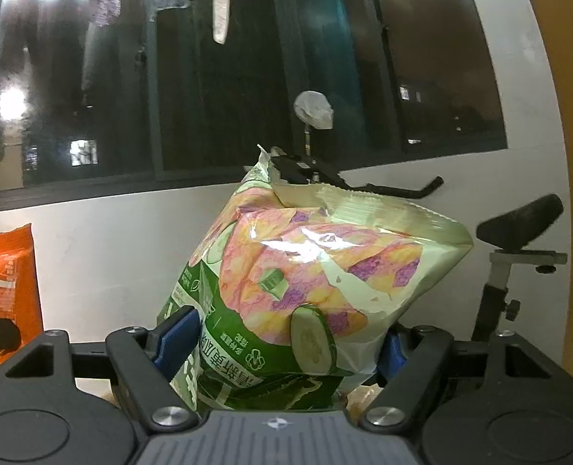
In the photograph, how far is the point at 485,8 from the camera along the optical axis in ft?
2.816

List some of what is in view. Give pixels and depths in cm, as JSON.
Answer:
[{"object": "green crisp bag", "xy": [300, 289], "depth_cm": 10.8}]

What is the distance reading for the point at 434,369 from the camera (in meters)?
0.073

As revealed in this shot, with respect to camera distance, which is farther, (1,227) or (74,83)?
(74,83)

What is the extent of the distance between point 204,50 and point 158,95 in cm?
32.2

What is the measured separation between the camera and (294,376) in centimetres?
11.0

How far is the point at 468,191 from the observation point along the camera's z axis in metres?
1.033

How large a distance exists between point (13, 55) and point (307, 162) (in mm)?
1220

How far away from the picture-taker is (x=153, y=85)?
131.3 cm

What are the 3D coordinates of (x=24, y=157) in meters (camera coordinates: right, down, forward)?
(-0.932, -0.262, 1.034)

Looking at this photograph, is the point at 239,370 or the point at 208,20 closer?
the point at 239,370

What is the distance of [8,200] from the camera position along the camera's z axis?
0.968 metres

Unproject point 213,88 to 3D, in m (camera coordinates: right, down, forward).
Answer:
(-0.314, -0.625, 1.472)

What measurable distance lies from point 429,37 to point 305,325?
1.379 m

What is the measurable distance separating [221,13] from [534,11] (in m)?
0.592

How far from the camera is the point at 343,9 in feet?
4.845

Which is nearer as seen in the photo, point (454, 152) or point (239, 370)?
point (239, 370)

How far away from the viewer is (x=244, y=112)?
1.561m
